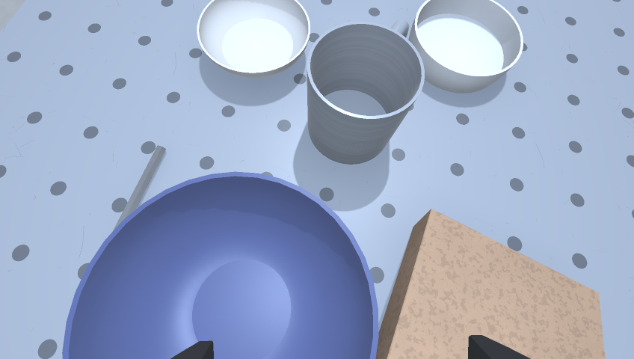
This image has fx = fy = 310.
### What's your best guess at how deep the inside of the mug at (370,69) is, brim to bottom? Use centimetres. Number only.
6.9

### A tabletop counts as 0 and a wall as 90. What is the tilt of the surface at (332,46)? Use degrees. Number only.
89

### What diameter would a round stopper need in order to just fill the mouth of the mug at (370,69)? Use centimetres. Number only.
7.0

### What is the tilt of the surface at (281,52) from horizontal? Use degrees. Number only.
0

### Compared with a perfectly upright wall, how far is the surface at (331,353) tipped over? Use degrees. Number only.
46

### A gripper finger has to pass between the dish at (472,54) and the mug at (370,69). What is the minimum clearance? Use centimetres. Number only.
2.1

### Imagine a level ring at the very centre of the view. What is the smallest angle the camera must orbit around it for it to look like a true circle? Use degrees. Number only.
20

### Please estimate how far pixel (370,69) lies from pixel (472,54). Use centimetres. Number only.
11.8

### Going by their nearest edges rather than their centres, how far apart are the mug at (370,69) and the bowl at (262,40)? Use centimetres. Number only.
2.9

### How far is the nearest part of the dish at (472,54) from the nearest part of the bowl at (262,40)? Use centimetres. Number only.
9.1

